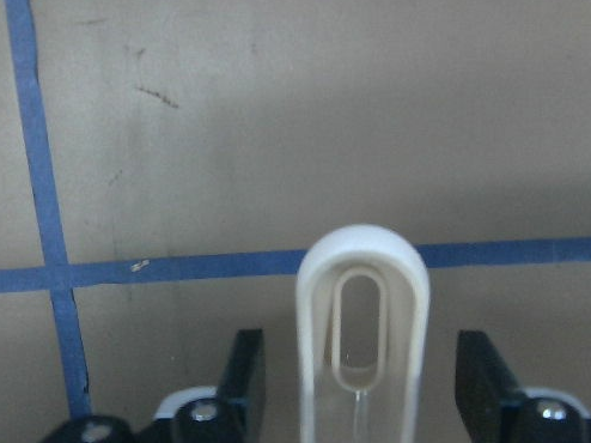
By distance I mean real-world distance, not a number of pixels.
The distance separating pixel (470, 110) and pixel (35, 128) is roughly 17 cm.
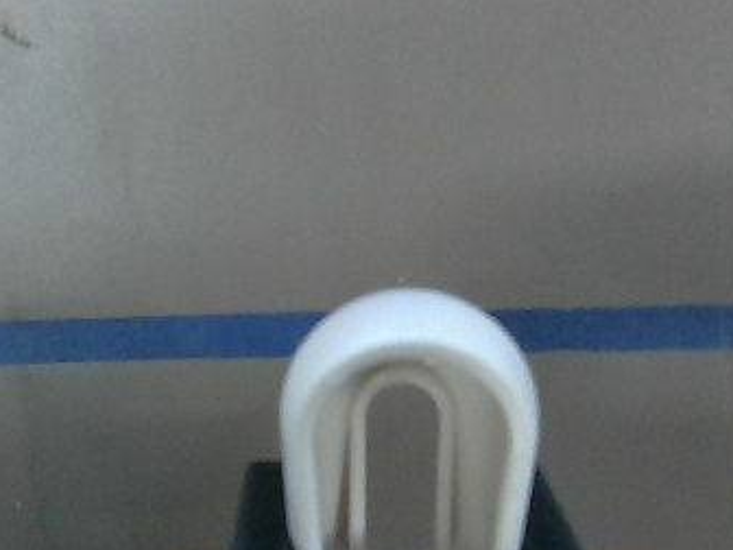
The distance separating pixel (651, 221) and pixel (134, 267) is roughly 11 cm.
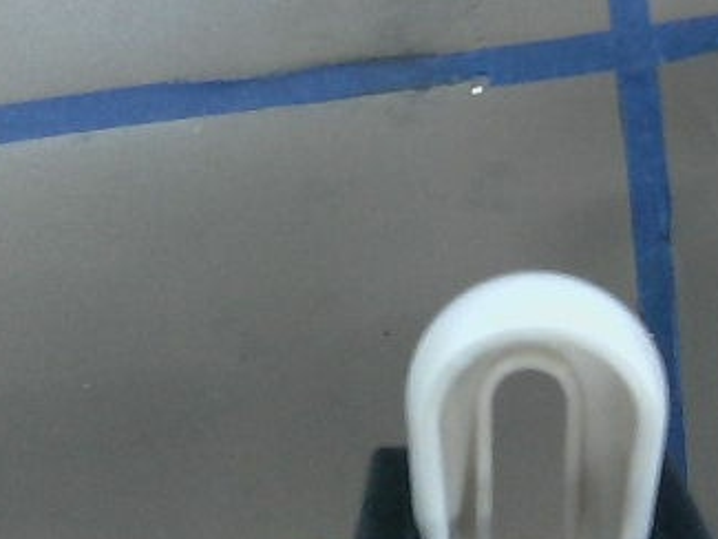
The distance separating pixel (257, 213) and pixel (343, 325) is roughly 4 cm.
